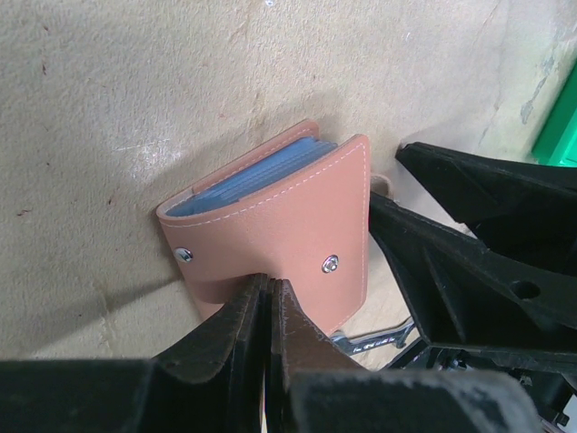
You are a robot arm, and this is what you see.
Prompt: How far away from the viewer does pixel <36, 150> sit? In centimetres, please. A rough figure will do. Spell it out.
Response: Ten centimetres.

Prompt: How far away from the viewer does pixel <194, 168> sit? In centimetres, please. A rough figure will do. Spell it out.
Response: Thirteen centimetres.

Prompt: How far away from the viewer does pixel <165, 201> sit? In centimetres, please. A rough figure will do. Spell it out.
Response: Thirteen centimetres.

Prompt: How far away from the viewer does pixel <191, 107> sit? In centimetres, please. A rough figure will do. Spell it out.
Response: Twelve centimetres.

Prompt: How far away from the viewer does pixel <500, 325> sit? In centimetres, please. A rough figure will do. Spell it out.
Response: Seventeen centimetres.

